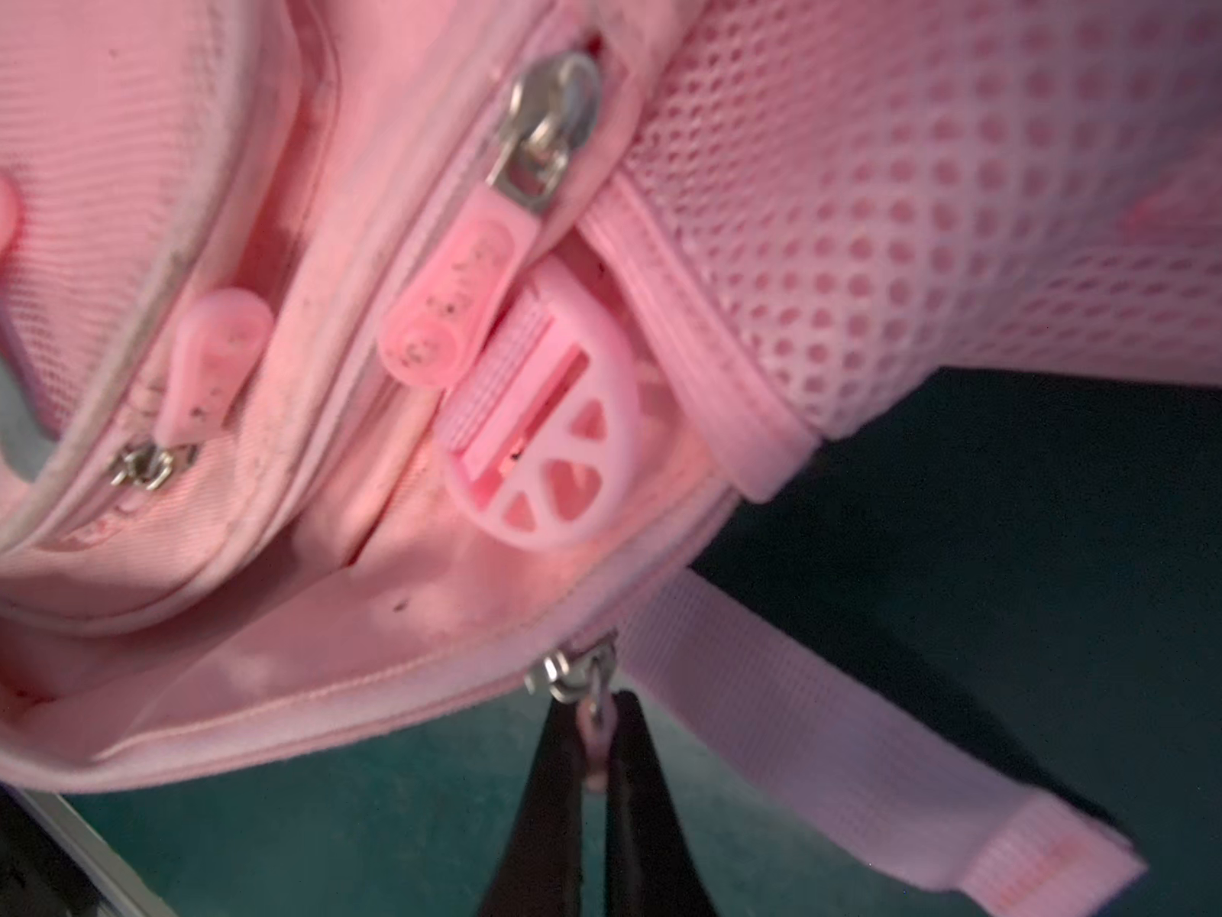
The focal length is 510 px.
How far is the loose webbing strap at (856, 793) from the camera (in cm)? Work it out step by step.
Physical size ~ 2.9 cm
Edge pixels: (829, 838), (906, 713)
Apparent size = sqrt((906 - 829)**2 + (838 - 713)**2) = 147 px
Depth = focal length * physical size / apparent size = 510 * 2.9 / 147 = 10.1 cm
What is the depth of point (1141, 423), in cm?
8.6
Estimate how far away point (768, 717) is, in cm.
10.4
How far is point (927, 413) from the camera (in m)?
0.097
